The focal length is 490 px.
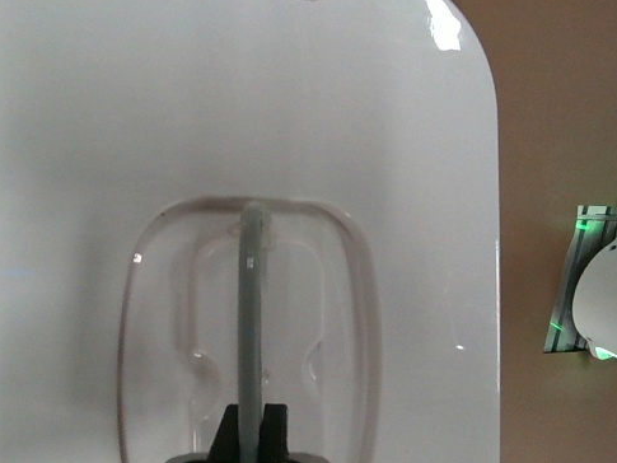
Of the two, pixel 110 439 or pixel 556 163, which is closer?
pixel 110 439

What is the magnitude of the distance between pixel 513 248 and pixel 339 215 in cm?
42.5

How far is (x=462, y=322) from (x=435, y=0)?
0.15 meters

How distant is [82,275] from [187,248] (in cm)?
4.1

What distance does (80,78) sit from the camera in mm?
173

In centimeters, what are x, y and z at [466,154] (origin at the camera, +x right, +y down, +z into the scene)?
(7.2, -3.5, 23.1)

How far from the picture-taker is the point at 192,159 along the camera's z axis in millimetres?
194

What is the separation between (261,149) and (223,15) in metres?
0.05

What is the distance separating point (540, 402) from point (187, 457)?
0.65 m

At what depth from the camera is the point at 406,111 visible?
221 millimetres

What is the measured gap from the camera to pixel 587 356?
0.68 m

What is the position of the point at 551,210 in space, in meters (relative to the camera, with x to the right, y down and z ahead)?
(0.282, -0.024, 0.586)

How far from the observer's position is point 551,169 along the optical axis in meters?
0.57

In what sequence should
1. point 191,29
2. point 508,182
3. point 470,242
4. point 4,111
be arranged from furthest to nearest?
point 508,182, point 470,242, point 191,29, point 4,111

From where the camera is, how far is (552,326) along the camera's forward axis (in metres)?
0.64

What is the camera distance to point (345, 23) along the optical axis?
210 millimetres

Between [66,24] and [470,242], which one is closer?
[66,24]

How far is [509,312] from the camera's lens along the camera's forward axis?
60.5 cm

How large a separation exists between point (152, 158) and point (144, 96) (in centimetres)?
2.3

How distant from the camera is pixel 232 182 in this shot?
0.659 feet

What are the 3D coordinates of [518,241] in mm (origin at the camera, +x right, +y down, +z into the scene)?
(241, 11, 579)

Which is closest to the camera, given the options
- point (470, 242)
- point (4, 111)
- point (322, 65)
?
point (4, 111)

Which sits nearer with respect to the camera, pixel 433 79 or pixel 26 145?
pixel 26 145
